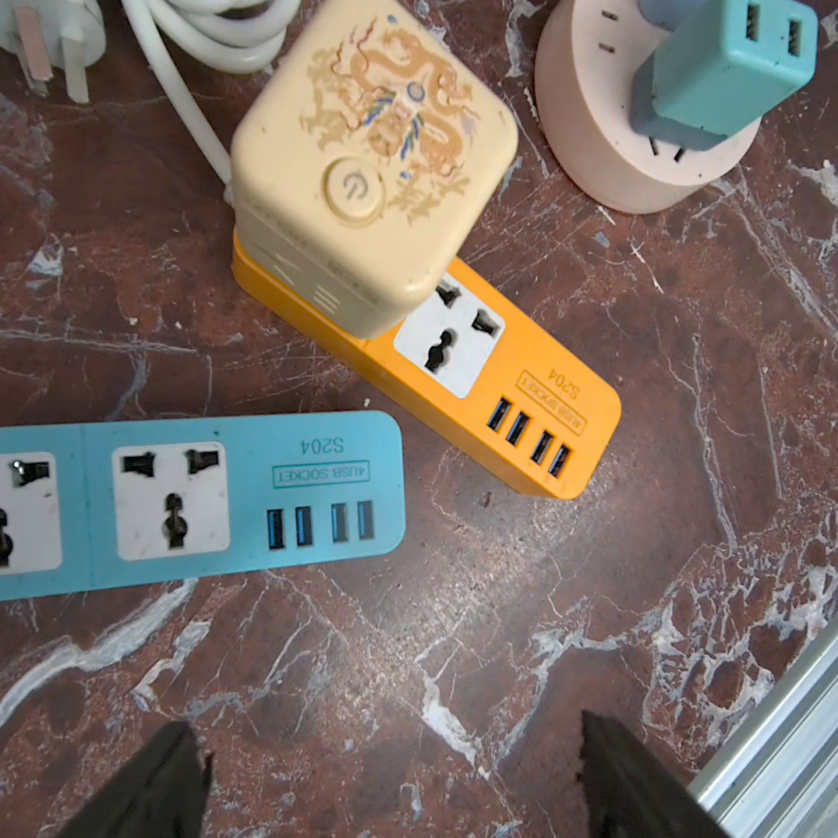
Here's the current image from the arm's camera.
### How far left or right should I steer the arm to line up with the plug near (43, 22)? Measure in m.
Left 0.109 m.

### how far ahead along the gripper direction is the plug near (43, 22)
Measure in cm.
14.2 cm.

